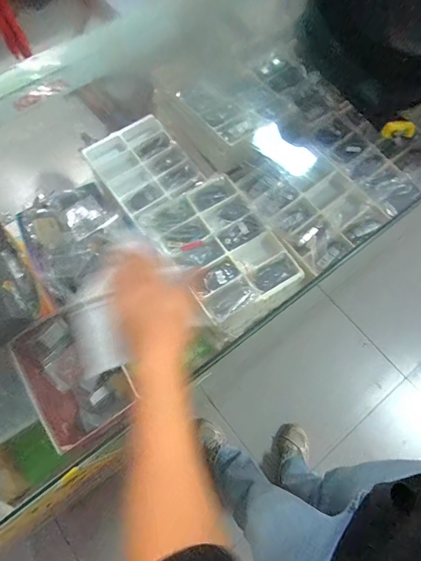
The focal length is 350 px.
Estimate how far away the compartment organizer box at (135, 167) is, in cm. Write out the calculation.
Edges: (102, 189), (180, 146)
Actual size ≈ 18.4 cm
Apparent size = √((180 − 102)² + (189 − 146)²) = 89 px
Depth = focal length × actual size / apparent size = 350 × 18.4 / 89 = 72.4 cm
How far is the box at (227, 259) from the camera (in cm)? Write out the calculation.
Edges: (170, 199), (260, 316)
Actual size ≈ 25.2 cm
Apparent size = √((260 − 170)² + (316 − 199)²) = 148 px
Depth = focal length × actual size / apparent size = 350 × 25.2 / 148 = 59.6 cm
